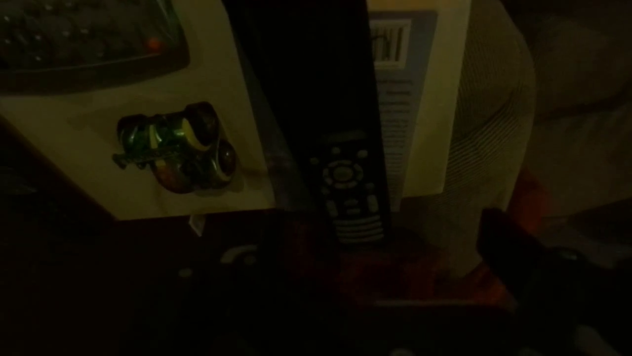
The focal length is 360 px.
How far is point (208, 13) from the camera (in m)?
0.21
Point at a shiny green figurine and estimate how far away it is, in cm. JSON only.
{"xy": [177, 149], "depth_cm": 23.7}
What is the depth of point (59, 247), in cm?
37.8
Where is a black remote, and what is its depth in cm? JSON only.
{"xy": [340, 149], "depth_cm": 21.3}
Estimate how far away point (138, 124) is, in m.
0.25
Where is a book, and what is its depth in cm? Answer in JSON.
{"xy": [407, 104], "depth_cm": 22.0}
